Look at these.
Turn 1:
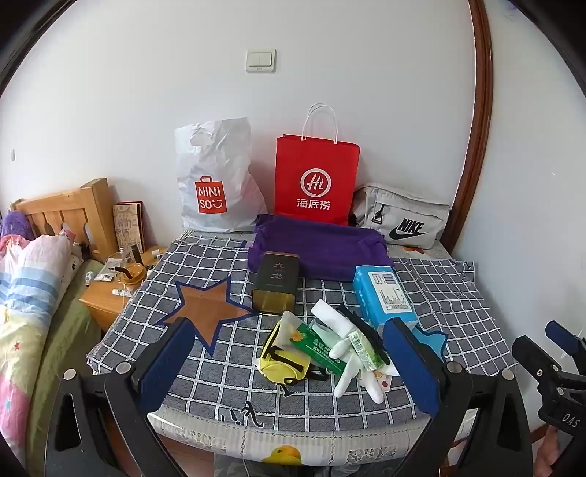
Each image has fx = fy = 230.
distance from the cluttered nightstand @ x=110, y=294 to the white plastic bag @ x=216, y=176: 568 millimeters
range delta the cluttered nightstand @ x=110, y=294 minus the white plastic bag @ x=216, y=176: 89 millimeters
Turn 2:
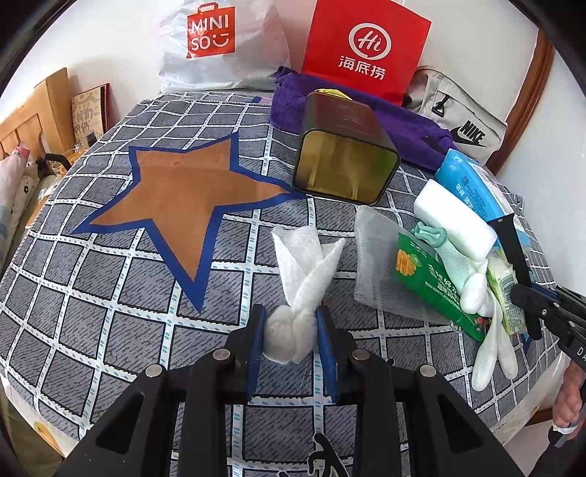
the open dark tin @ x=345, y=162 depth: 163 millimeters
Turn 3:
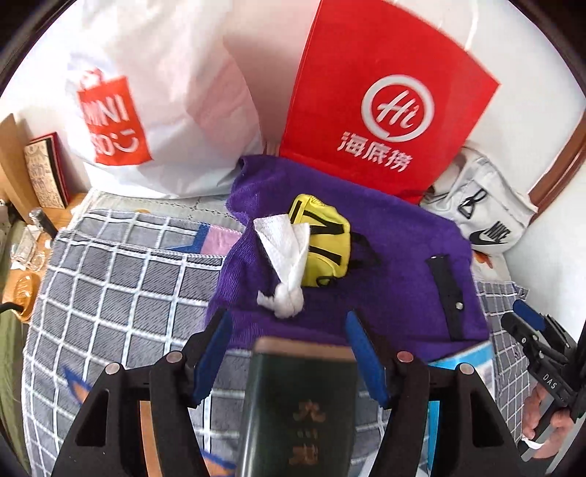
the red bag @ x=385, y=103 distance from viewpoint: 185 millimeters
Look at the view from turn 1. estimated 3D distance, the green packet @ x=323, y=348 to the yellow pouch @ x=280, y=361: 76 millimeters
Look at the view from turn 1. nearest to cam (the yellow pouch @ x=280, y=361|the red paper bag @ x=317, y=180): the yellow pouch
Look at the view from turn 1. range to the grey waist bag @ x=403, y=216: 631 millimeters
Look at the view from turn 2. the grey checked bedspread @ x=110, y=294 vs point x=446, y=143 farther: point x=446, y=143
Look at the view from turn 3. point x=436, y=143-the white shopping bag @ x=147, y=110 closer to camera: the white shopping bag @ x=147, y=110
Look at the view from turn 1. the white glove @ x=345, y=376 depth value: 297 millimeters
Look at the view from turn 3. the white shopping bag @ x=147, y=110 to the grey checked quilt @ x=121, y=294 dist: 172 millimeters
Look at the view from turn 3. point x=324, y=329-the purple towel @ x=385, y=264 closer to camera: point x=324, y=329
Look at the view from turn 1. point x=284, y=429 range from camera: 243 millimeters
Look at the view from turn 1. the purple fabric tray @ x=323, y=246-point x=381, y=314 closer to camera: point x=381, y=314
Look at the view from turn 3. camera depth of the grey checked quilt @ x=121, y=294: 179 millimeters
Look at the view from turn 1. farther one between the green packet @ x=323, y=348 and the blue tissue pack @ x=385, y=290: the blue tissue pack
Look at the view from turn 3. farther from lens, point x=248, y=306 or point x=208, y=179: point x=208, y=179
